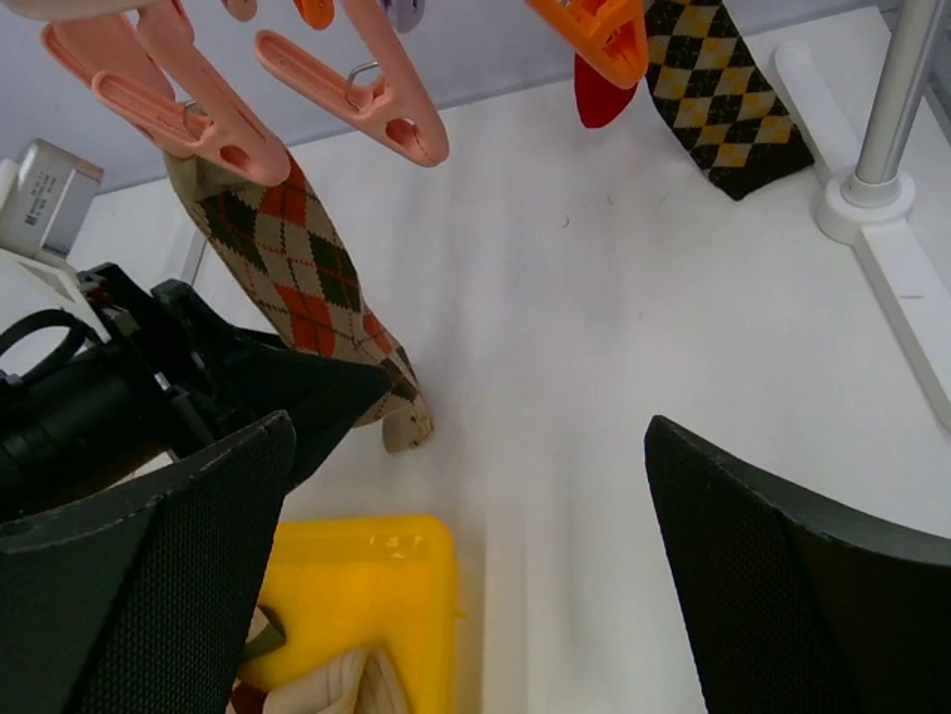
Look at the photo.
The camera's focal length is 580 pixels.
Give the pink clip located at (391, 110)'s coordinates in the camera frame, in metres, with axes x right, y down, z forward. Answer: -0.023, -0.066, 0.155
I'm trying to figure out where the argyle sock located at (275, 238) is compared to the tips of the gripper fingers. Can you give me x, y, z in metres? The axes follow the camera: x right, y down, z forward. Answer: -0.093, -0.074, 0.126
